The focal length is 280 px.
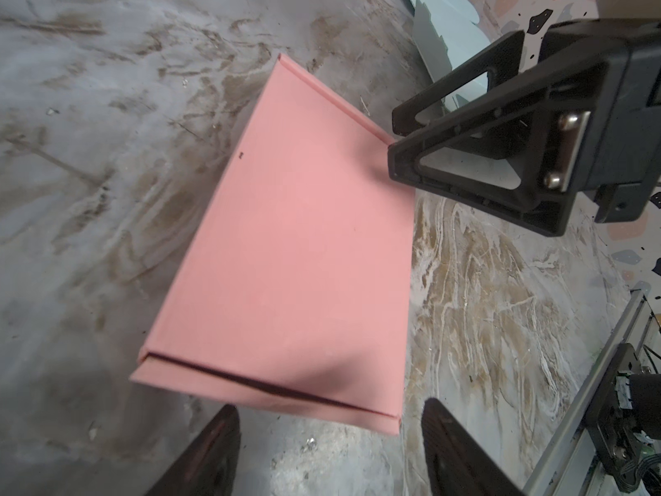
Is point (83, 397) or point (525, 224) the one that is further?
point (525, 224)

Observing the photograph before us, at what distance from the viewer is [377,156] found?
0.169m

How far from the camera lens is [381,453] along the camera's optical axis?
0.150 metres

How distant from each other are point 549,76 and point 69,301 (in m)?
0.192

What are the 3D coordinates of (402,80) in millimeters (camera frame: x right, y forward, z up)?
(75, 298, 162)

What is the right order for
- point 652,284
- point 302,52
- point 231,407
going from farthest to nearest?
1. point 652,284
2. point 302,52
3. point 231,407

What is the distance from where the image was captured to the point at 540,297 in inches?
11.99

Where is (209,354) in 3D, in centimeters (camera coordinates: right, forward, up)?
(-3.8, 8.7, -3.2)

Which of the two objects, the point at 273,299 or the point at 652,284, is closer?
the point at 273,299

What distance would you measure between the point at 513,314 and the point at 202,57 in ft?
1.048

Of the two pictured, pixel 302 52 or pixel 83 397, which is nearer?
pixel 83 397

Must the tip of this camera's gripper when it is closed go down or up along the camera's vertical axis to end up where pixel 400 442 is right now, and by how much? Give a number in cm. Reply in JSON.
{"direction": "down", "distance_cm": 5.2}

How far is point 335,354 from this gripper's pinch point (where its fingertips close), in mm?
24

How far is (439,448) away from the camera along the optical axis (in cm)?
7.7

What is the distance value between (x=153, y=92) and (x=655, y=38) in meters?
0.206

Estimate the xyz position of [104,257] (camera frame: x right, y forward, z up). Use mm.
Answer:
(-95, 117, -4)

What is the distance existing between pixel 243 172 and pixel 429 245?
0.167 meters

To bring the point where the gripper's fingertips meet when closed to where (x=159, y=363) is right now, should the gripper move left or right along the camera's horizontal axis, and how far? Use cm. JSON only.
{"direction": "left", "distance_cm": 5.0}

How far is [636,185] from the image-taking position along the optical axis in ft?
0.363

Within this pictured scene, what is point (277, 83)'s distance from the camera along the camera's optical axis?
147 millimetres

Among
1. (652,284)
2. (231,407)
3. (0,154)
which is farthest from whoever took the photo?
(652,284)

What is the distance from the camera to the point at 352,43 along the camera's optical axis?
10.65 inches

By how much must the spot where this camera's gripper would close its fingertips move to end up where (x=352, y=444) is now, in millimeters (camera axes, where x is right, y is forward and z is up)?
(12, 52, -42)

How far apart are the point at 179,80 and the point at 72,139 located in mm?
64

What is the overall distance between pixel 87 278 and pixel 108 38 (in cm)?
12.0

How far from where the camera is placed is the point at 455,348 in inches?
8.23

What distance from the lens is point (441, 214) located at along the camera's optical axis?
256mm
